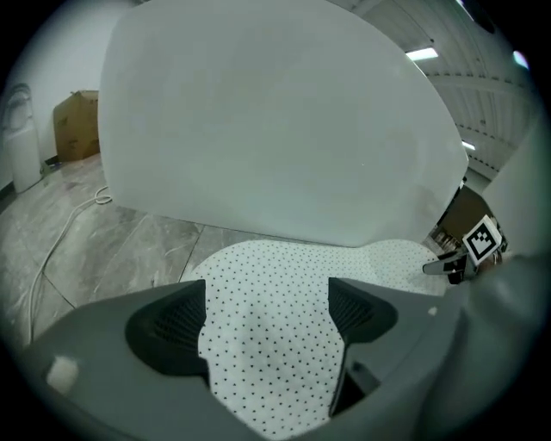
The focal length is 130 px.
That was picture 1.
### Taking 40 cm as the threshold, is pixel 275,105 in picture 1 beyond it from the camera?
No.

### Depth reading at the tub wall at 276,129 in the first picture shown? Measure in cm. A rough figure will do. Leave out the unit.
22

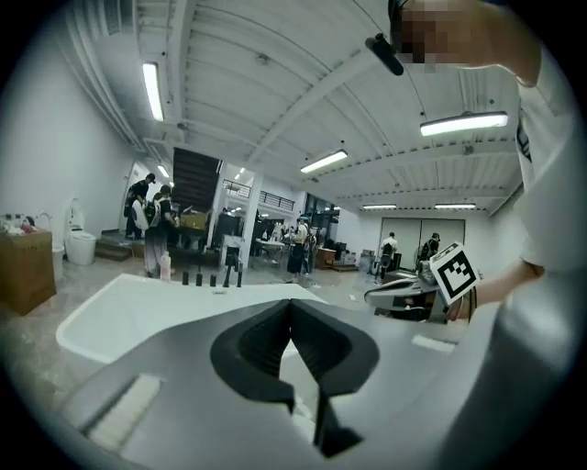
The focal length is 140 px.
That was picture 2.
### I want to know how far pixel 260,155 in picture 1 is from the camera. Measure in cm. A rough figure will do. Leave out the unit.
25

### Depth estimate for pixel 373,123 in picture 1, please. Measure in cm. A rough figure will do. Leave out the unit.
20

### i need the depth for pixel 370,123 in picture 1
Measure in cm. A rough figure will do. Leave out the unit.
20

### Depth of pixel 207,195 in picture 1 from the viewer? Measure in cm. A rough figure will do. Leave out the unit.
29

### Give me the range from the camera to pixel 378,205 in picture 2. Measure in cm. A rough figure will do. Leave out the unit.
463

